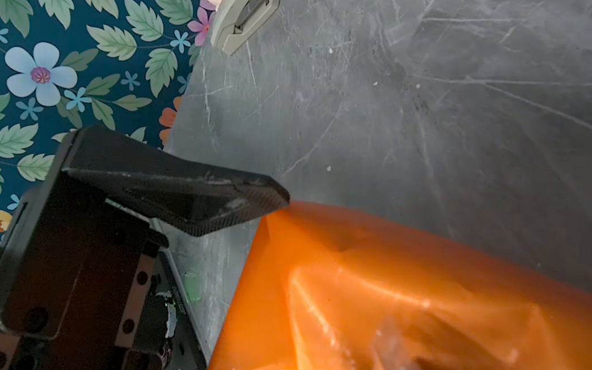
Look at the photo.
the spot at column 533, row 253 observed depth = 18.9cm.
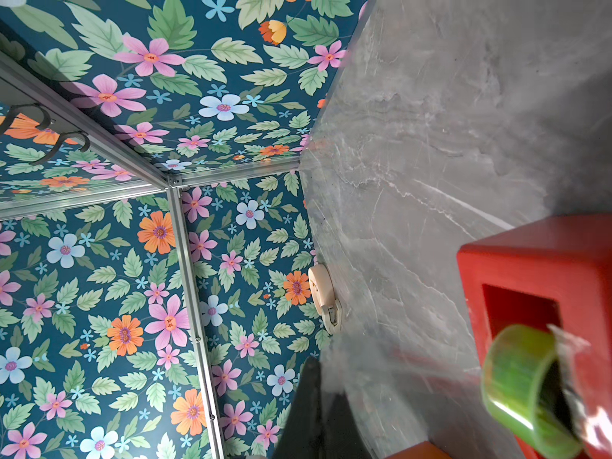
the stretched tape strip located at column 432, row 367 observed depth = 28.9cm.
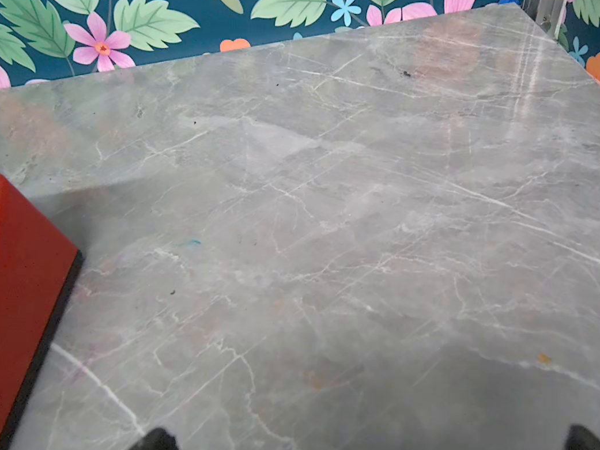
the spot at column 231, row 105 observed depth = 34.5cm.
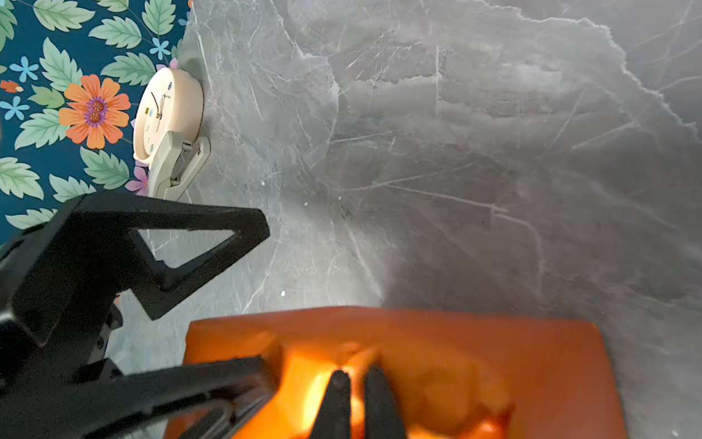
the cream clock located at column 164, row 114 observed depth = 45.0cm.
